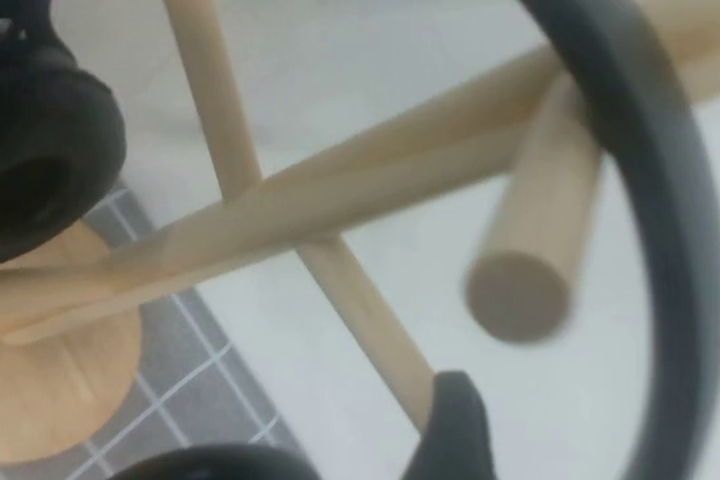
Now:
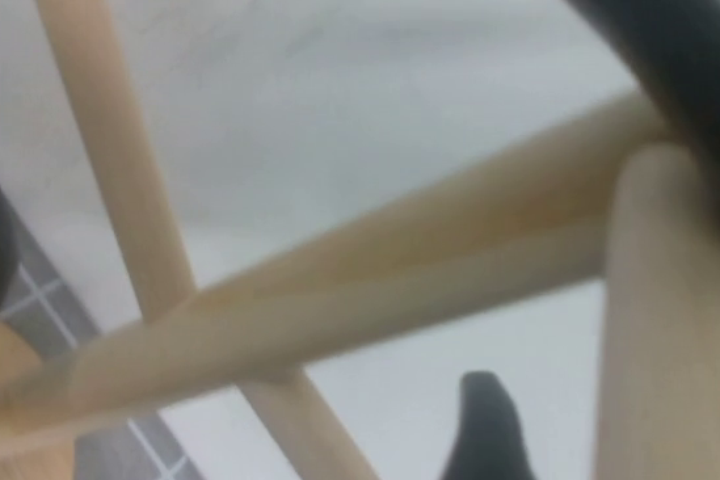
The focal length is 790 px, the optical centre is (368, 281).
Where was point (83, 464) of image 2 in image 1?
[146, 344]
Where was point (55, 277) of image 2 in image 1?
[123, 188]
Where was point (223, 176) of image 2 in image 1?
[268, 99]
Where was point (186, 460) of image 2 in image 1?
[231, 347]
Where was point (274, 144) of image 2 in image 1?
[313, 73]
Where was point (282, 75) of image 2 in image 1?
[322, 12]
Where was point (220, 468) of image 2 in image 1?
[260, 355]
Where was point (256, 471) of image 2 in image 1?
[290, 357]
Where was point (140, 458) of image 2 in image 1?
[193, 342]
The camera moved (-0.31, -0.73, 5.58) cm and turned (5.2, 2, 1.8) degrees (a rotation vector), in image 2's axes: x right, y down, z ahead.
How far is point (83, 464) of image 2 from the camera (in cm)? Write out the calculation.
In image 1: (146, 344)
Lens distortion: small
Without the rotation = (146, 344) rotated by (-5.2, -2, -1.8) degrees = (116, 426)
Disparity in y = 426 - 464 = -38 px
Pixels from centre = 426 - 281 = 145 px
Depth = (focal length * move down - pixels from centre * move ahead) / disparity = (790 * (-0.73) - 145 * 5.58) / (-38) = (-576.7 - 809.1) / (-38) = -1385.8 / (-38) = 36.5 cm
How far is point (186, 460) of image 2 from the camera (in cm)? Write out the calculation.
In image 1: (231, 347)
Lens distortion: small
Without the rotation = (231, 347) rotated by (-5.2, -2, -1.8) degrees = (204, 425)
Disparity in y = 425 - 460 = -35 px
Pixels from centre = 425 - 281 = 144 px
Depth = (focal length * move down - pixels from centre * move ahead) / disparity = (790 * (-0.73) - 144 * 5.58) / (-35) = (-576.7 - 803.52) / (-35) = -1380.22 / (-35) = 39.4 cm
